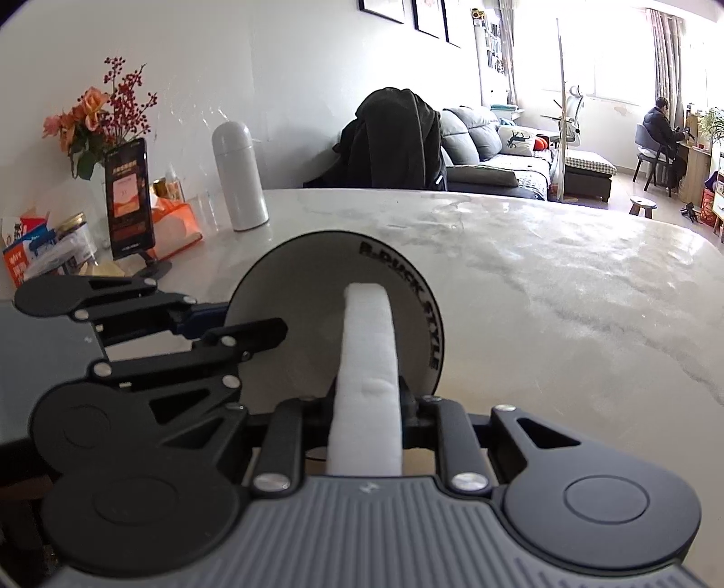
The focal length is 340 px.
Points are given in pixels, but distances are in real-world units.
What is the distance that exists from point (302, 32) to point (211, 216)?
98.2 cm

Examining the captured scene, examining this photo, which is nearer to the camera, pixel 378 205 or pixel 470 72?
pixel 378 205

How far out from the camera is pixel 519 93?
3.702 meters

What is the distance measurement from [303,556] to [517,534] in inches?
1.32

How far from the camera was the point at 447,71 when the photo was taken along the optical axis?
236.0 cm

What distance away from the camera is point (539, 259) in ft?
1.110

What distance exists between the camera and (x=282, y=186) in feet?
3.869

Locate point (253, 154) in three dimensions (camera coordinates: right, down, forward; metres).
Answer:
(-0.196, -0.240, 0.489)

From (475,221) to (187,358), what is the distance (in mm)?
407

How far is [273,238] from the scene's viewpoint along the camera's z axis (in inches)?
19.02

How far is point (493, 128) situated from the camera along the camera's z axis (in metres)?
2.721

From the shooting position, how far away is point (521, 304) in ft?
0.914

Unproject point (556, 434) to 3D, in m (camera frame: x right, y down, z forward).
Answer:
(0.047, 0.034, 0.072)

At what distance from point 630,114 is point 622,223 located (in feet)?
15.252

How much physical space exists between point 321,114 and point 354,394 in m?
1.438

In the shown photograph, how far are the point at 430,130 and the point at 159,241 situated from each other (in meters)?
0.970

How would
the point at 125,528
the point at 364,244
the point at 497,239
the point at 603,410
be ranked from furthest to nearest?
the point at 497,239
the point at 603,410
the point at 364,244
the point at 125,528

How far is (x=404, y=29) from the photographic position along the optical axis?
1633 mm

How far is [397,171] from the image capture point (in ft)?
3.425

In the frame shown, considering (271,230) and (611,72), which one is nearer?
(271,230)

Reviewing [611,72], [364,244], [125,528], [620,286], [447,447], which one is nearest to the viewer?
[125,528]

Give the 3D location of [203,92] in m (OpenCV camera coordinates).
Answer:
(-0.513, -0.635, 0.780)

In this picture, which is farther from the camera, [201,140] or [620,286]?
[201,140]
